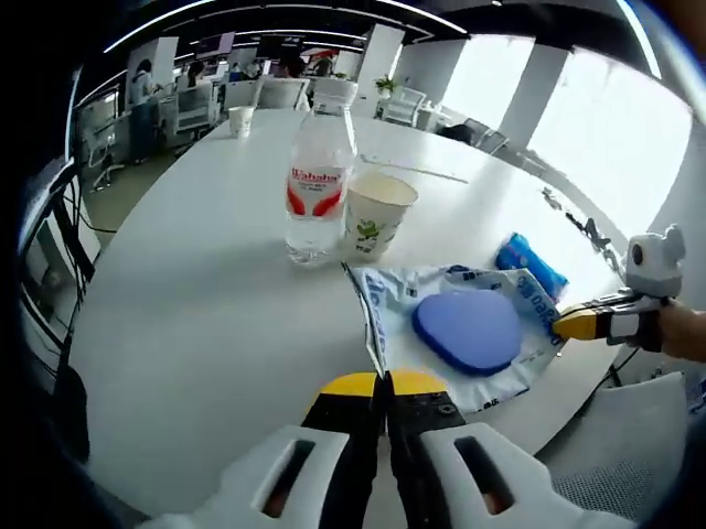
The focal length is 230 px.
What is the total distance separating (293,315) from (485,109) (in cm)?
381.9

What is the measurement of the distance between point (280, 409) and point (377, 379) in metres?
0.090

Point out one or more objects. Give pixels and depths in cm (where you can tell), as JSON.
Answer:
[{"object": "water bottle", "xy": [318, 187]}, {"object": "small cup", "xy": [241, 119], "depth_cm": 42.1}, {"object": "paper cup", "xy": [374, 220], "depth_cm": 21.4}, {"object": "blue-and-white plastic bag", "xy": [462, 330], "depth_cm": 15.5}]

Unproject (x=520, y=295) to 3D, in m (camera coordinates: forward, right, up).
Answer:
(0.202, 0.147, -0.024)

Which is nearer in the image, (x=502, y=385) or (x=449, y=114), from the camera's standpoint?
(x=502, y=385)

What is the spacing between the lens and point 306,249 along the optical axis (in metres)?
0.217

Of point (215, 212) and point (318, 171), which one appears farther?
point (215, 212)

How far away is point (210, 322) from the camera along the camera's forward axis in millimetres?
163

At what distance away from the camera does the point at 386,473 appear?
0.120 metres

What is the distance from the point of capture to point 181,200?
0.837 ft

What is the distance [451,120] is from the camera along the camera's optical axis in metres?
2.712

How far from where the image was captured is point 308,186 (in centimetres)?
16.6

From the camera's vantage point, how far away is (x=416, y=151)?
25.42 inches

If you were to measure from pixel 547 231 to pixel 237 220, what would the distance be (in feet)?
2.397

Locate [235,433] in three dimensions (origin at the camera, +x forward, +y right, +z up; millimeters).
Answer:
(112, -98, -113)

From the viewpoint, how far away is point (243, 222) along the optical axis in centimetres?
25.5

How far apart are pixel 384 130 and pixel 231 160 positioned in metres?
0.599

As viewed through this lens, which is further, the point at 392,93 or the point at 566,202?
the point at 392,93
